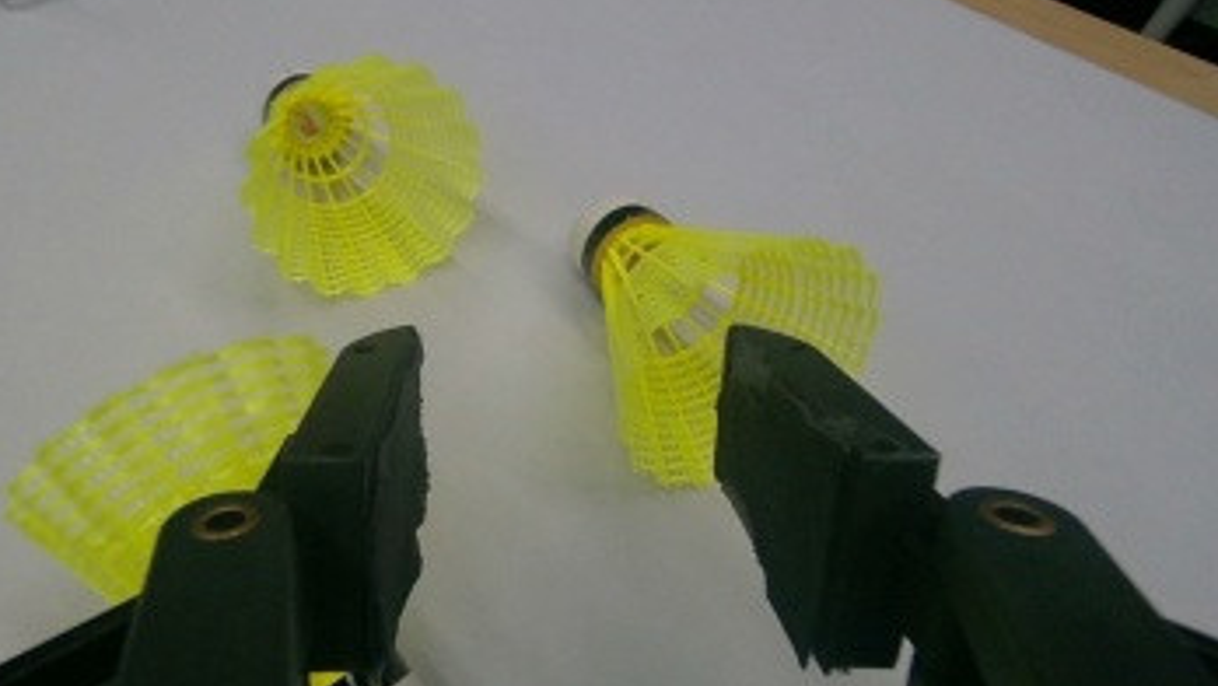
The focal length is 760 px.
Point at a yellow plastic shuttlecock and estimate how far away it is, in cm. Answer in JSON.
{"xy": [365, 148], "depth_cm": 22.9}
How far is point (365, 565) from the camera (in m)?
0.072
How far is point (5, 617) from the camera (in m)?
0.154
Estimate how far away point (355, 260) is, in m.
0.219
